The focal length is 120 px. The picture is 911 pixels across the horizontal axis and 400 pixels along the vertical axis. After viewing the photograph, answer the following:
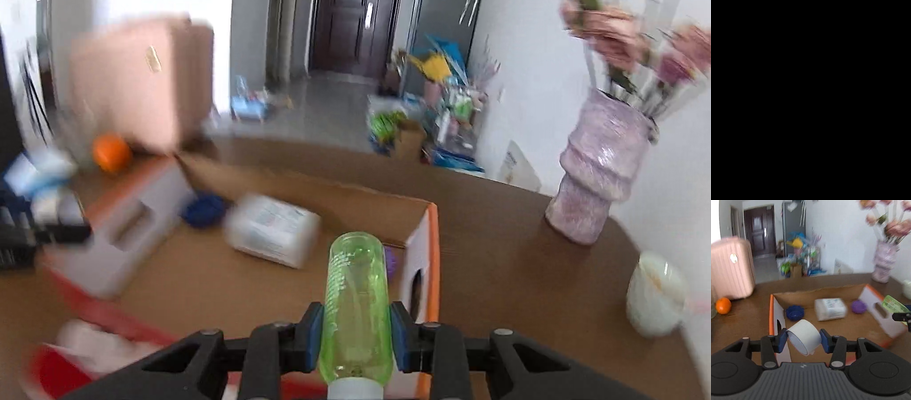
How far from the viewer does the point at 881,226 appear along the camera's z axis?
0.394 metres

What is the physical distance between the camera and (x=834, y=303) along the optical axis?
32.4 cm

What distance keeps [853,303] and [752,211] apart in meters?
4.716

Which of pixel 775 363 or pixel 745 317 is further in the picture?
pixel 745 317

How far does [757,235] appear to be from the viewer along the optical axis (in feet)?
11.474

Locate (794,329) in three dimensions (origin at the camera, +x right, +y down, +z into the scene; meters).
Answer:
(-0.018, 0.032, 0.124)

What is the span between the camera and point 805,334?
121 millimetres

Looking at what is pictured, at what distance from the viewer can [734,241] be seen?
11.19 inches

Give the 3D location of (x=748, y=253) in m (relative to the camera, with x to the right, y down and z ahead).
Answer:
(-0.229, -0.176, 0.359)

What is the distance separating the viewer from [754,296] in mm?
419

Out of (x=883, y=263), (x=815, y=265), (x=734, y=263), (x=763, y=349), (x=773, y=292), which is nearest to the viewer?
(x=763, y=349)

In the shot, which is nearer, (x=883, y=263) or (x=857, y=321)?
(x=857, y=321)

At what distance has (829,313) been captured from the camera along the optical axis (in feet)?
0.995

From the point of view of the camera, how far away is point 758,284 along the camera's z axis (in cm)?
49.8

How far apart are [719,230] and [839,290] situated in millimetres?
2658

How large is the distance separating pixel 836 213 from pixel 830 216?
17.1 centimetres

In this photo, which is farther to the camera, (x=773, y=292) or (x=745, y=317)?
(x=773, y=292)

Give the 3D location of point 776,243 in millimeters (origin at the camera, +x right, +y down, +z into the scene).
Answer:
(-1283, -2190, 3897)

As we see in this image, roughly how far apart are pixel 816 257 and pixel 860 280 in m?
1.543

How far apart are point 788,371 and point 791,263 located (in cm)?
252.8

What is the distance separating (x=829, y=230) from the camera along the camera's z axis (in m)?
1.453

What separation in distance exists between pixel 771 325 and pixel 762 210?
15.352ft

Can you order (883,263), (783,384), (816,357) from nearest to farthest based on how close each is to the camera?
(783,384) < (816,357) < (883,263)
